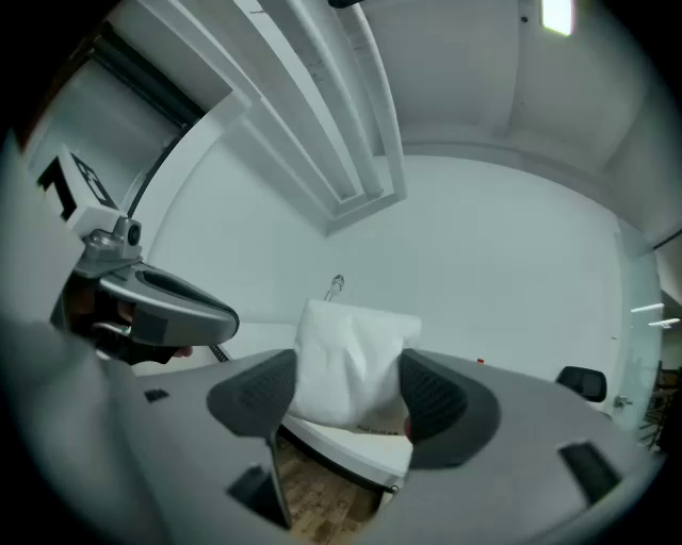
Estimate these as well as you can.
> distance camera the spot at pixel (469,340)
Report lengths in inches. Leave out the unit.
26.0
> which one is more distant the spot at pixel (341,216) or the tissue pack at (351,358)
spot at pixel (341,216)
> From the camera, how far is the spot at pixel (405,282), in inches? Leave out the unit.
35.1
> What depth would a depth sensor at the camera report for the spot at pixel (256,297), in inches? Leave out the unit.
33.0
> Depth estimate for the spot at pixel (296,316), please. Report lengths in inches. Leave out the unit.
44.8
